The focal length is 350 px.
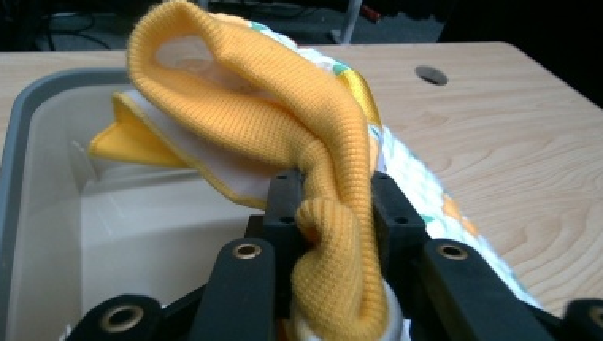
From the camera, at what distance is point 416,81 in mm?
474

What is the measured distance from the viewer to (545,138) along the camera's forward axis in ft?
1.448

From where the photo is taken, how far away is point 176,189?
0.272m

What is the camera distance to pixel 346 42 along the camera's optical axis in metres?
1.839

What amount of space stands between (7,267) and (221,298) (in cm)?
13.0

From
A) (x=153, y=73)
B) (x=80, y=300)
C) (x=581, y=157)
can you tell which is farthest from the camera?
(x=581, y=157)

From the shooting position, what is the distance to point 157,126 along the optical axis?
13.4cm

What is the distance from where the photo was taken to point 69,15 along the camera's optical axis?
1535 mm

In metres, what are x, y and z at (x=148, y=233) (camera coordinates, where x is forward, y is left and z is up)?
(0.241, 0.109, -0.045)

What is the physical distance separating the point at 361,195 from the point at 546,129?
485 millimetres

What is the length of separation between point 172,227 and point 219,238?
0.116ft

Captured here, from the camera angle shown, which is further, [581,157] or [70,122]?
[581,157]

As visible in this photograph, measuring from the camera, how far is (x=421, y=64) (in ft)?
1.674

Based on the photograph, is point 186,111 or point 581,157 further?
point 581,157

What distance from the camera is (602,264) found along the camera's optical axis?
317 millimetres

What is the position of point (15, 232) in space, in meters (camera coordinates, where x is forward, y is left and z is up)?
(0.146, 0.125, -0.027)

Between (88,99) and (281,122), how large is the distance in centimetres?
17.4

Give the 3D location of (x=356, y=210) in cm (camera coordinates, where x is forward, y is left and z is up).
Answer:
(8.7, -1.4, -1.0)

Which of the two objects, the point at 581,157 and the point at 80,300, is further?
the point at 581,157

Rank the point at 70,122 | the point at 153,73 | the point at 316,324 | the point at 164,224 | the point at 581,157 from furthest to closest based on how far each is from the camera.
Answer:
the point at 581,157 > the point at 164,224 > the point at 70,122 > the point at 153,73 > the point at 316,324

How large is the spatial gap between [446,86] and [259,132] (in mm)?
438

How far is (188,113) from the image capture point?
0.112 metres

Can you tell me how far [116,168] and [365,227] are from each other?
243mm
